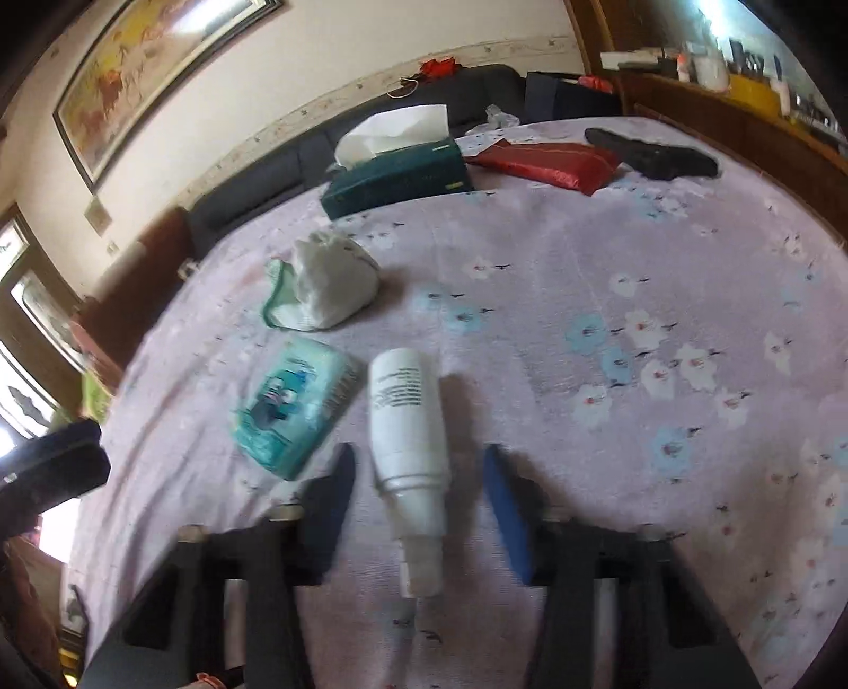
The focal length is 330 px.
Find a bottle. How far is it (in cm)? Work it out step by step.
Location: (408, 440)
Endpoints: (374, 478), (451, 467)
Size in the image = √((451 - 374)² + (478 - 467)²) = 78 px
Physical size ≈ 2.8 cm
Distance from the camera = focal length × physical size / size in the image = 330 × 2.8 / 78 = 11.8 cm
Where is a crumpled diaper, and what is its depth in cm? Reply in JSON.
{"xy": [326, 284], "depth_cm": 18.6}
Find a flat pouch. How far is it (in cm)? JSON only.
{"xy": [546, 162], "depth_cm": 25.0}
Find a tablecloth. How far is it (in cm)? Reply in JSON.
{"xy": [610, 276], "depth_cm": 16.1}
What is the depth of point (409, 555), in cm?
9.5
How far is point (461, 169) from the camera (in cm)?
25.6
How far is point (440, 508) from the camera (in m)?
0.104
